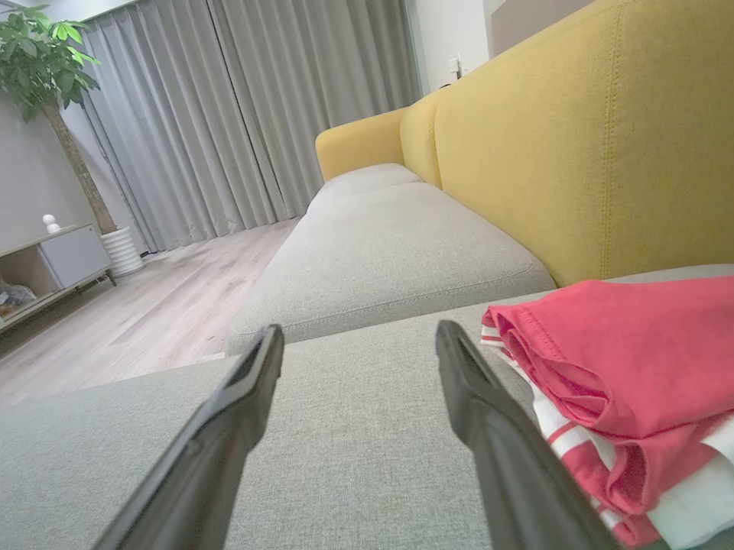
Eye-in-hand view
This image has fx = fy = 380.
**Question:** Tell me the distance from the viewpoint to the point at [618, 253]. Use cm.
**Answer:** 52 centimetres

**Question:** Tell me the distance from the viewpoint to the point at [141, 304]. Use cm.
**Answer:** 213 centimetres

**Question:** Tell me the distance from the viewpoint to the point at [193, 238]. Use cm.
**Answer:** 373 centimetres

